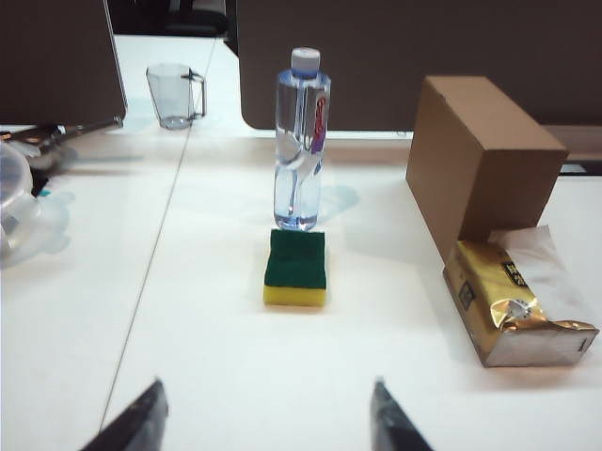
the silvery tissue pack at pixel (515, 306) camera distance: 41.4 cm.
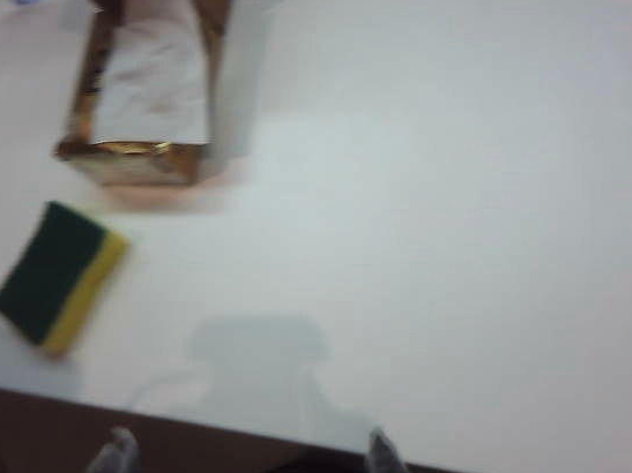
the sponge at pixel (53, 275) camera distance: 40.3 cm.
